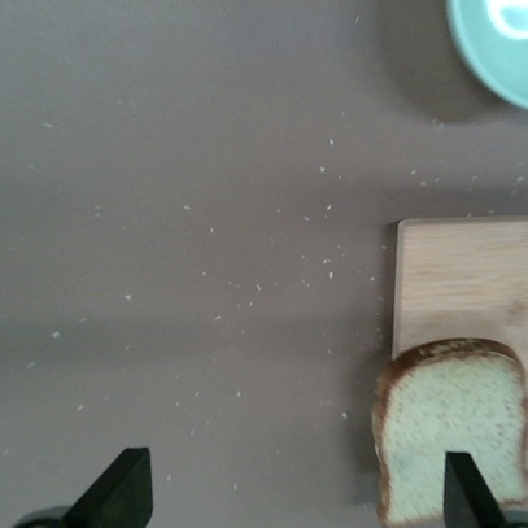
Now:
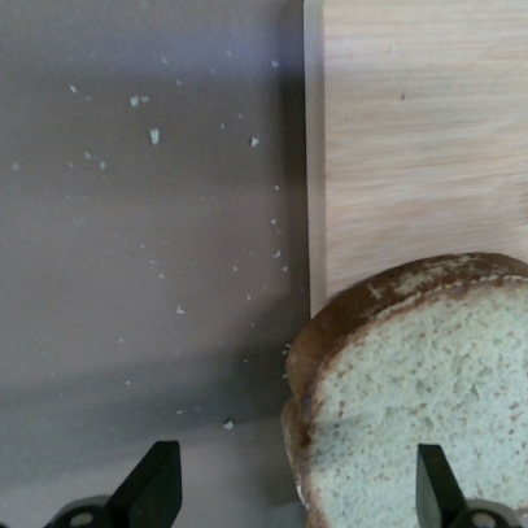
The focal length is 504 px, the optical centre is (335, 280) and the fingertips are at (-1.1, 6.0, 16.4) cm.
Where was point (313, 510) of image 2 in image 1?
[382, 463]
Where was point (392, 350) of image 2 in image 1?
[427, 381]
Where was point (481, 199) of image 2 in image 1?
[481, 312]
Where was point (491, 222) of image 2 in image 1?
[487, 323]
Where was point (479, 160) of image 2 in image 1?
[478, 294]
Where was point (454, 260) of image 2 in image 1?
[464, 340]
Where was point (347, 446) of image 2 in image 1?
[402, 428]
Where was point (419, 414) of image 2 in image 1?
[442, 419]
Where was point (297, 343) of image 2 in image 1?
[382, 372]
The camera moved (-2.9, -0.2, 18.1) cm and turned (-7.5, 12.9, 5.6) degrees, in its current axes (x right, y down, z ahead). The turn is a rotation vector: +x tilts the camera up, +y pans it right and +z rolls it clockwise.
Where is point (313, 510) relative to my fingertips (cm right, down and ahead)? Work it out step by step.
Same point in image 1: (382, 463)
Lens distortion: small
With the camera's turn undone = (382, 463) rotated by (7.5, -12.9, -5.6) degrees = (282, 392)
Disparity in y = 392 − 510 = -118 px
Pixels from centre = 392 − 280 = 112 px
Depth = (focal length × move down − pixels from centre × move ahead) ÷ disparity = (504 × (-0.2) − 112 × 18.1) ÷ (-118) = (-100.8 − 2027.2) ÷ (-118) = -2128 ÷ (-118) = 18.0 cm
Right of the camera = (x − centre x) × depth ÷ focal length = (313 − 335) × 18.0 ÷ 504 = -0.8 cm
Down from the camera = (y − centre y) × depth ÷ focal length = (510 − 280) × 18.0 ÷ 504 = 8.2 cm
From the fingertips = (right, down, depth) − fingertips = (-0.8, 8.2, 18.0) − (-1.1, 6.0, 16.4) = (0.3, 2.2, 1.6) cm
Would the fingertips close on that exact spot? no
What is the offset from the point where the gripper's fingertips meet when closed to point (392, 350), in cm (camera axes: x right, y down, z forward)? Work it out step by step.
Same point in image 1: (427, 381)
Lens distortion: small
With the camera's turn undone = (427, 381) rotated by (7.5, -12.9, -5.6) degrees = (318, 309)
Disparity in x = 318 − 392 = -74 px
Pixels from centre = 318 − 335 = -17 px
Depth = (focal length × move right − pixels from centre × move ahead) ÷ disparity = (504 × (-2.9) − (-17) × 18.1) ÷ (-74) = (-1461.6 − (-307.7)) ÷ (-74) = -1153.9 ÷ (-74) = 15.6 cm
Right of the camera = (x − centre x) × depth ÷ focal length = (392 − 335) × 15.6 ÷ 504 = 1.8 cm
Down from the camera = (y − centre y) × depth ÷ focal length = (350 − 280) × 15.6 ÷ 504 = 2.2 cm
From the fingertips = (right, down, depth) − fingertips = (1.8, 2.2, 15.6) − (-1.1, 6.0, 16.4) = (2.9, -3.8, -0.8) cm
Would the fingertips close on that exact spot? no
